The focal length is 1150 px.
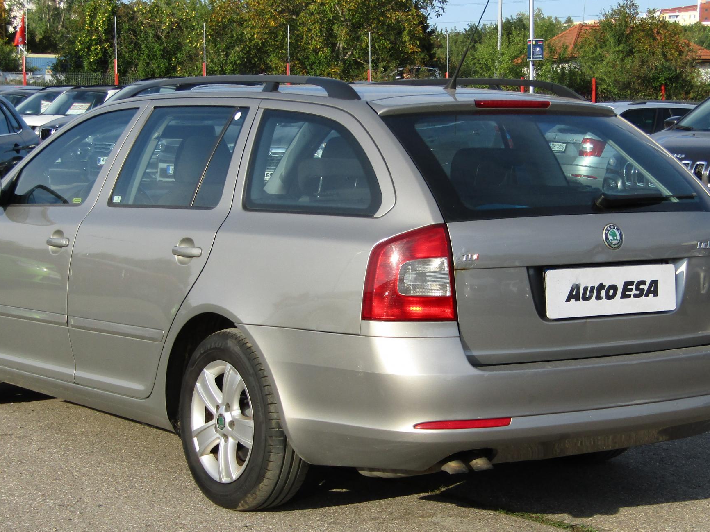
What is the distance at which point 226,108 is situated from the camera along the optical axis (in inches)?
188

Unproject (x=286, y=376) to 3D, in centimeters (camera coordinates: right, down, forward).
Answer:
(-24, 39, 400)

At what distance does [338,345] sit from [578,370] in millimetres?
807

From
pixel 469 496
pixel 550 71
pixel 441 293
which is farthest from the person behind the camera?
pixel 550 71

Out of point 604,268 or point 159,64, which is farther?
point 159,64

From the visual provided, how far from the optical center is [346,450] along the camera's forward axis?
3.89m

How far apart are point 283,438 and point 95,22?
55.9 metres

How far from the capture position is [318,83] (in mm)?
4513

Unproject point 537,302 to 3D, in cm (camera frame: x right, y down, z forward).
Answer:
(61, 12, 386)

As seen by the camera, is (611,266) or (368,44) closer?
(611,266)

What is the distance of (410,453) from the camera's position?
148 inches

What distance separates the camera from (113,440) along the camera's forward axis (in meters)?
5.41

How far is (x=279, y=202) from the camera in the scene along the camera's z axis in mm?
4311

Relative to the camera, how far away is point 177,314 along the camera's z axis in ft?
14.6

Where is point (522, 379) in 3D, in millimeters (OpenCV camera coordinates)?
(549, 373, 3783)

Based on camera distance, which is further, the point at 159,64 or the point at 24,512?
the point at 159,64

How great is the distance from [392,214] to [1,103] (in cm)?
1074

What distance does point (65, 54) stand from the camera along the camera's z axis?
63.0 m

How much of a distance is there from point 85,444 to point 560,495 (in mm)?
2200

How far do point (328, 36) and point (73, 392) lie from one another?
5390 centimetres

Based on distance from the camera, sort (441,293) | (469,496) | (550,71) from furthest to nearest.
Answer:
1. (550,71)
2. (469,496)
3. (441,293)

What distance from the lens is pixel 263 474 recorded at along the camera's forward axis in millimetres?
4151

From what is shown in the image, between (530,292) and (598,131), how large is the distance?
3.42 ft
